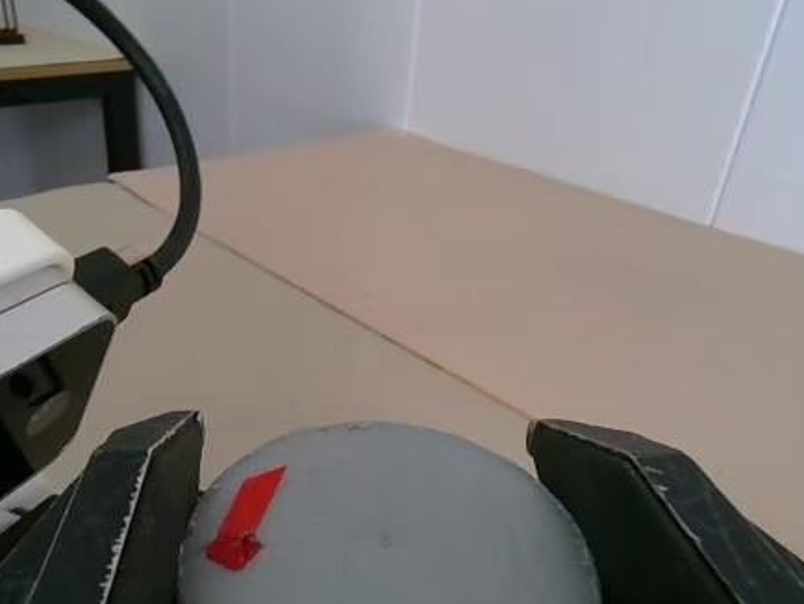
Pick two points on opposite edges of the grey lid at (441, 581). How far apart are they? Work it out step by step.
Actual size ≈ 4.4 cm
Edge pixels: (180, 581), (595, 581)
Apparent size = 595 − 180 = 415 px
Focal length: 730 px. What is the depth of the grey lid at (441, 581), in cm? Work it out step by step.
Distance from the camera = focal length × actual size ÷ apparent size = 730 × 4.4 ÷ 415 = 7.7 cm
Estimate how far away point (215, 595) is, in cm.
7.6
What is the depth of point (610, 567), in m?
0.078
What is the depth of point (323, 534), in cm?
8.1
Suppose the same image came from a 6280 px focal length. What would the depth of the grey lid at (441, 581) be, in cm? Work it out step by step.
Distance from the camera = focal length × actual size ÷ apparent size = 6280 × 4.4 ÷ 415 = 66.6 cm
